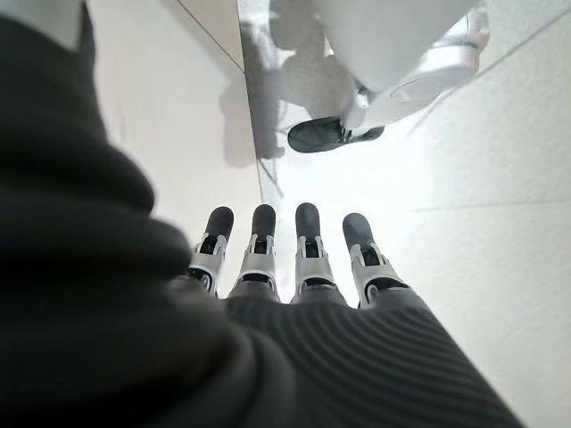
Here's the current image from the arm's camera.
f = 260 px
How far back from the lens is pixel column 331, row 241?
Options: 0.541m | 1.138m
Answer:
0.541m
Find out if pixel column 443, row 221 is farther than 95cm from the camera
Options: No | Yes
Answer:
No
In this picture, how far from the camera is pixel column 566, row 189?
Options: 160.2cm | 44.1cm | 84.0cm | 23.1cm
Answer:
44.1cm
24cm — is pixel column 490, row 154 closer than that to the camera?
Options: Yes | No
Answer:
No
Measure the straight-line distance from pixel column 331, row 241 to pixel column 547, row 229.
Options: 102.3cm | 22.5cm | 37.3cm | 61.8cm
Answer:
37.3cm
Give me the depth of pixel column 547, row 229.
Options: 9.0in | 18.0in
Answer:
18.0in
